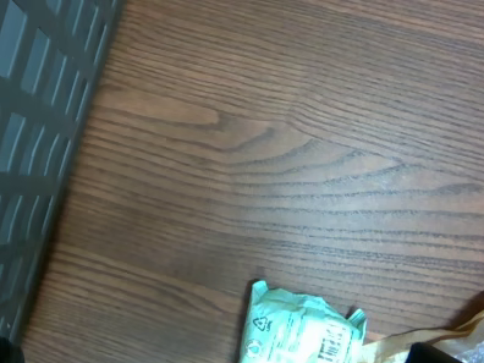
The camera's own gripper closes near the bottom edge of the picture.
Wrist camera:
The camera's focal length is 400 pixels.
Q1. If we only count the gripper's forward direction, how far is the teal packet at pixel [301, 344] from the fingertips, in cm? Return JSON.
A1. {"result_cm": 12.5}

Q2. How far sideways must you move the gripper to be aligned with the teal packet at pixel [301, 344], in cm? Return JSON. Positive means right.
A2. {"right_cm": 6.2}

